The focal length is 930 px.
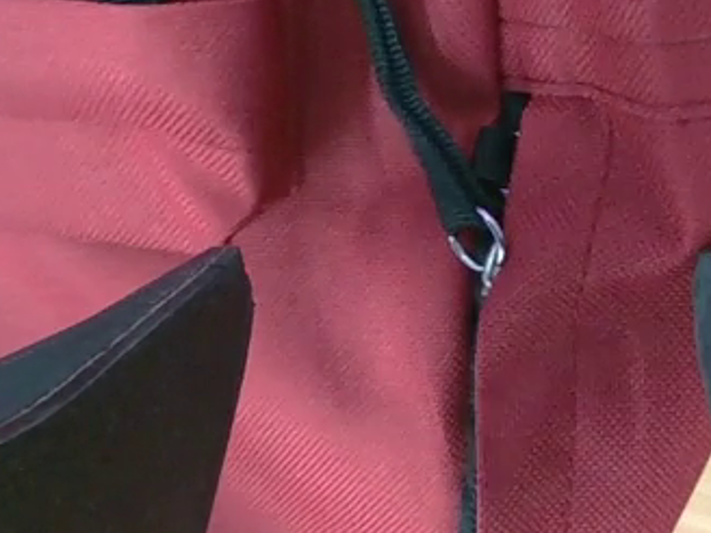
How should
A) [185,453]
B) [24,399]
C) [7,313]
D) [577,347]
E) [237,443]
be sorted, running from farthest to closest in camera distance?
1. [7,313]
2. [237,443]
3. [577,347]
4. [185,453]
5. [24,399]

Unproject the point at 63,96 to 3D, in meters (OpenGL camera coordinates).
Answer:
(-0.049, 0.029, -0.164)

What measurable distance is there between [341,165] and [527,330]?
0.143 ft

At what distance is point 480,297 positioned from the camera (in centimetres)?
15.7

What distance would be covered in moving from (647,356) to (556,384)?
0.60 inches

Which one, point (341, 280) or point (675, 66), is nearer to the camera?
point (675, 66)

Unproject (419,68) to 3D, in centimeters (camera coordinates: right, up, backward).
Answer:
(1.1, 3.2, -14.9)

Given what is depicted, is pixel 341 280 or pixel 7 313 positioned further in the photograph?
pixel 7 313

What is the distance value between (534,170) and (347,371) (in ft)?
0.178

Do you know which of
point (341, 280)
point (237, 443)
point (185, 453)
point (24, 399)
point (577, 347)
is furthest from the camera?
point (237, 443)

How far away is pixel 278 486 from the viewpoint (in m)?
0.193

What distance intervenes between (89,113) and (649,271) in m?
0.097

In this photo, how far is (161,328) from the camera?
11.5cm

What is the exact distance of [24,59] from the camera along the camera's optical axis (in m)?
0.165

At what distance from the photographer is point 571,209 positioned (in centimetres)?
14.2

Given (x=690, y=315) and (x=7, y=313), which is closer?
(x=690, y=315)

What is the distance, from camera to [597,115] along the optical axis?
0.138 m

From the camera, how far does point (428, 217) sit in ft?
0.520

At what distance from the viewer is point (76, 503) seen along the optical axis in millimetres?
94

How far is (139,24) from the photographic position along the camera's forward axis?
0.481ft

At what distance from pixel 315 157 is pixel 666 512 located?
0.086 meters

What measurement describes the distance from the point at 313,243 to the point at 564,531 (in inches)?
2.59

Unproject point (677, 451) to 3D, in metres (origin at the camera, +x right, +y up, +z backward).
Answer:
(0.054, -0.031, -0.152)
